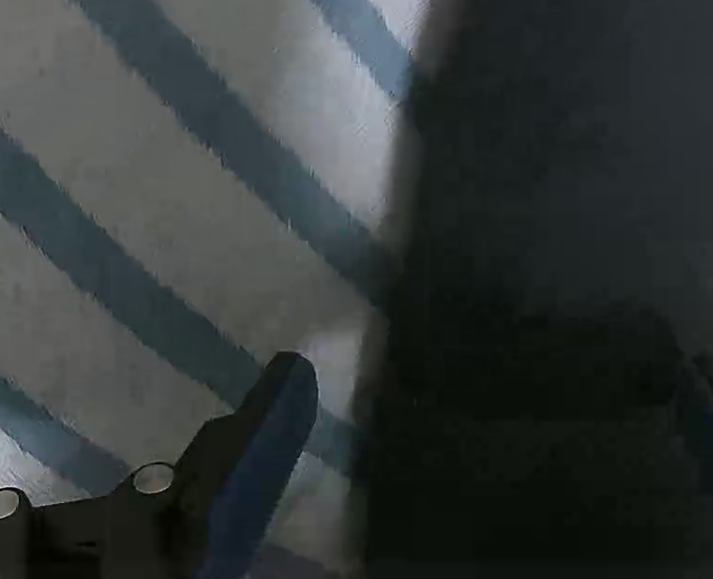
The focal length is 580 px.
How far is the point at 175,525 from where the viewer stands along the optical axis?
76mm

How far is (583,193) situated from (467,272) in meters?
0.035

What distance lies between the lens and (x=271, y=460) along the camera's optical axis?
0.097 metres

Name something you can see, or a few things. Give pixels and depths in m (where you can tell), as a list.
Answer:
- blue-striped garment (65,54)
- folded navy garment (625,176): 0.128 m

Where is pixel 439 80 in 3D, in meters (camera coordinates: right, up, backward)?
(0.022, 0.058, -0.150)

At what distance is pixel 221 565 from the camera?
0.075 m

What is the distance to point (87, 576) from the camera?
74mm

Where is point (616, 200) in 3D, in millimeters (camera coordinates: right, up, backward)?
(63, 21, -129)

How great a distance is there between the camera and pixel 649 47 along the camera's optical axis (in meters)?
0.124

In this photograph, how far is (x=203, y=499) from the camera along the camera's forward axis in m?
0.079

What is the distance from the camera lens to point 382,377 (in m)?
0.164

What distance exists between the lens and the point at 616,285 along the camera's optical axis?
13.0 cm

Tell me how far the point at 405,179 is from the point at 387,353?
49 millimetres

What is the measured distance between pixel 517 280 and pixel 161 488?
0.095m
